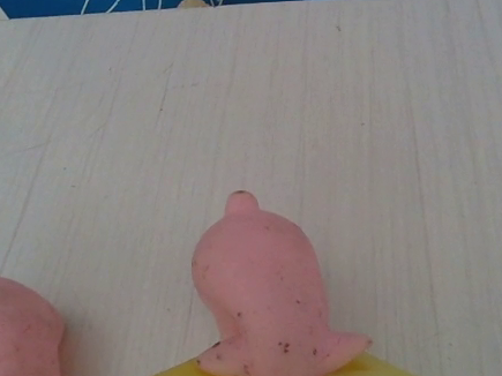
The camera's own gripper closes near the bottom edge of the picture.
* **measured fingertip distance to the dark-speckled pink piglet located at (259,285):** 2.6 centimetres
